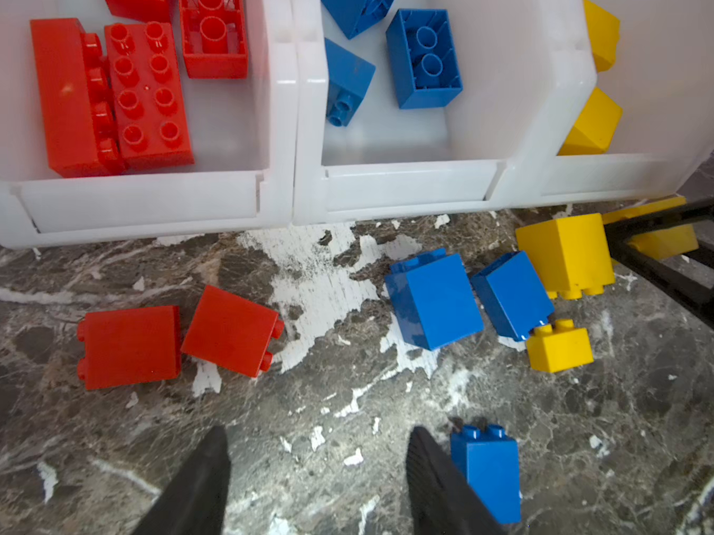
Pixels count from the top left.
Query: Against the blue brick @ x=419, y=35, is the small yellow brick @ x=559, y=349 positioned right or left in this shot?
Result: right
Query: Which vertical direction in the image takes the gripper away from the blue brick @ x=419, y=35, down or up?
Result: down
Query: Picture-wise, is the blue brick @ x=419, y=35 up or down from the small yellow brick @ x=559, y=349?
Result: up
